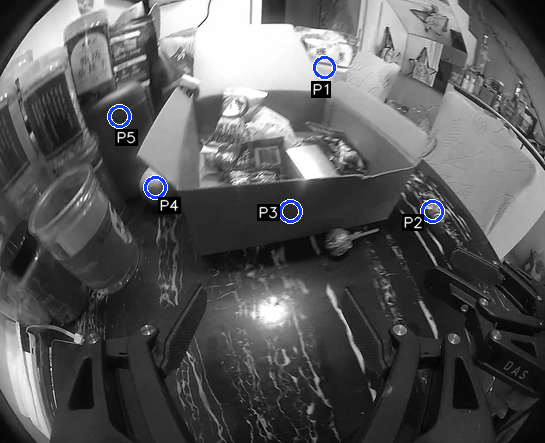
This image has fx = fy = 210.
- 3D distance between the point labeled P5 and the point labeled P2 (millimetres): 410
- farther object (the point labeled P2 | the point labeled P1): point labeled P1
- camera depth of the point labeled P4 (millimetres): 211
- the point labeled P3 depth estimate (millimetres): 177
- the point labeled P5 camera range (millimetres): 162
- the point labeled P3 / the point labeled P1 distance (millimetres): 440
